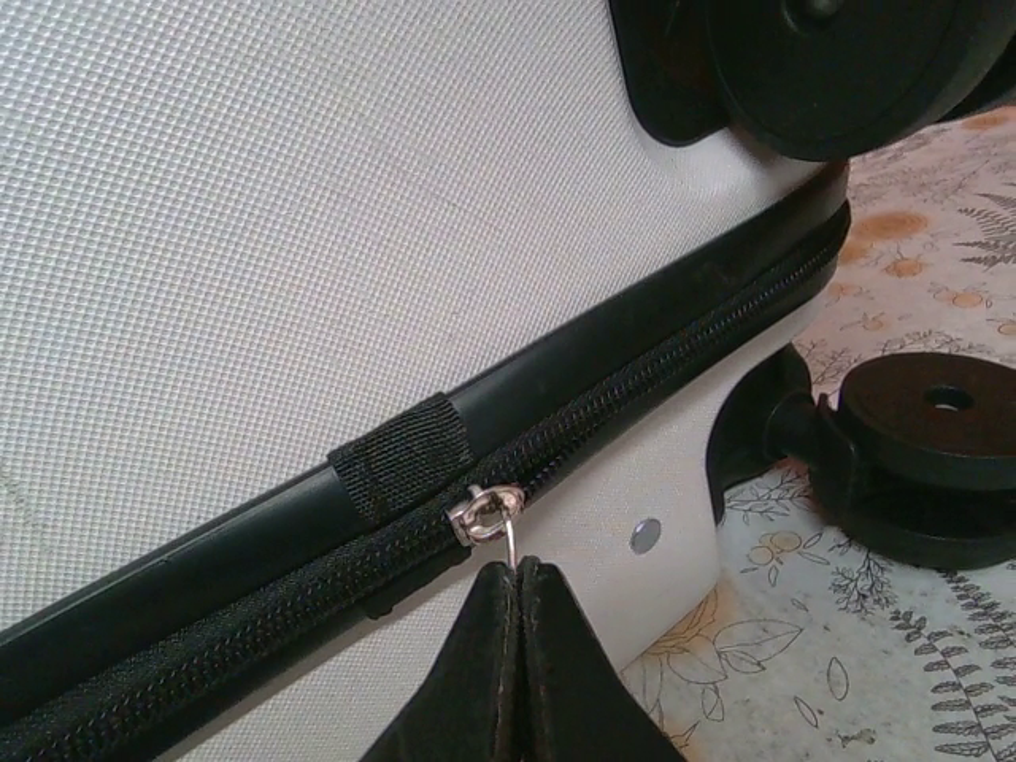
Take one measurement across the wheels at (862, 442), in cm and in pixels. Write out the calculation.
True size ≈ 5.6 cm
Endpoints: (859, 542), (866, 362)
Size in the image = √((866 − 859)² + (542 − 362)²) = 180 px
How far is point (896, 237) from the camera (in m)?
0.35
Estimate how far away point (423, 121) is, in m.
0.10
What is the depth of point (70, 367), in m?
0.09
